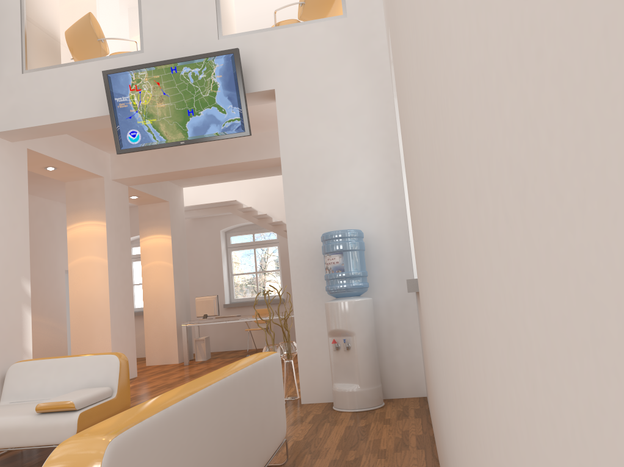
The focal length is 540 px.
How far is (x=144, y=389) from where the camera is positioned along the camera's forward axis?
677 cm

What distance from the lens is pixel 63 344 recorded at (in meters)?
10.8

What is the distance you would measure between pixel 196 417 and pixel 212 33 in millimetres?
4558

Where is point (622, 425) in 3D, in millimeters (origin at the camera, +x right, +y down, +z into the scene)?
(109, 68, 191)

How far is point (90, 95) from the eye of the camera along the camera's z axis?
18.4 feet

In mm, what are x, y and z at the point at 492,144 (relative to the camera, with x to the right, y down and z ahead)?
(126, -62, 378)

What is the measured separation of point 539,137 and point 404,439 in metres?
3.46

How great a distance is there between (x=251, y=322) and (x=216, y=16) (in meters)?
7.40

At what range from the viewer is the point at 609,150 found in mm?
175

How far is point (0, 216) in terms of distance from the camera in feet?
19.1

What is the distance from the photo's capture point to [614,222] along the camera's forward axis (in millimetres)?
178

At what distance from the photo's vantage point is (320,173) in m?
5.10

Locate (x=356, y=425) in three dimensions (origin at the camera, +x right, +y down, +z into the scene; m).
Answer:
(0.32, 1.39, 3.90)

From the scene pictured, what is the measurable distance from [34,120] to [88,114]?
62cm

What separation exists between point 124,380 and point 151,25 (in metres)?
3.57

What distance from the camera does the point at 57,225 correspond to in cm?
1103

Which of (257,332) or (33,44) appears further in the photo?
(257,332)

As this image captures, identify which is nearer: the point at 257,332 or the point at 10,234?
the point at 10,234

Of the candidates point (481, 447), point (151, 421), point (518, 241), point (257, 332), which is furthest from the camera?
point (257, 332)

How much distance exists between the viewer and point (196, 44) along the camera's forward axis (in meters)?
5.46

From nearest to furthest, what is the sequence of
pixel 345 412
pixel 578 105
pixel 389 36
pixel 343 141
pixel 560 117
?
pixel 578 105
pixel 560 117
pixel 389 36
pixel 345 412
pixel 343 141

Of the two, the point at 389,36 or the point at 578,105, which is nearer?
the point at 578,105

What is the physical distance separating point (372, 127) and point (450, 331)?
4261 mm
